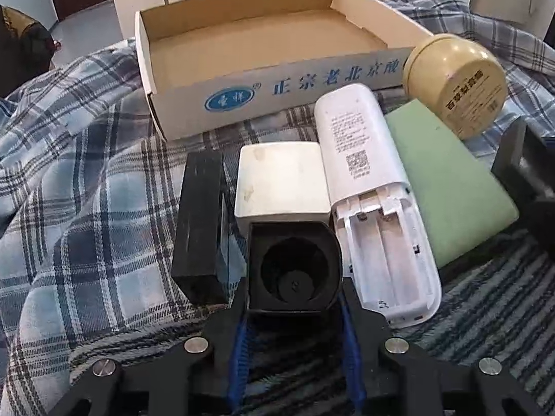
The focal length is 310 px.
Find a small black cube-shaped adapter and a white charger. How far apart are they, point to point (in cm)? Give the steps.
Small black cube-shaped adapter: pixel (294, 267), depth ≈ 11.0 cm
White charger: pixel (281, 179), depth ≈ 15.6 cm
Offset in the image plane ≈ 3.5 cm
Depth offset = 15.6 − 11.0 = 4.6 cm
Distance = √(offset in the image plane² + depth offset²) = √(3.5² + 4.6²) = 5.8 cm
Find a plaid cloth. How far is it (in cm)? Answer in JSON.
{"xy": [41, 177], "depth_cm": 15.5}
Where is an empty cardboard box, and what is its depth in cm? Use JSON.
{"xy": [266, 34], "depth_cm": 28.6}
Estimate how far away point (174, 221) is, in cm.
16.4
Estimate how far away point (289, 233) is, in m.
0.102
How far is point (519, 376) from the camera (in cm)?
8.5
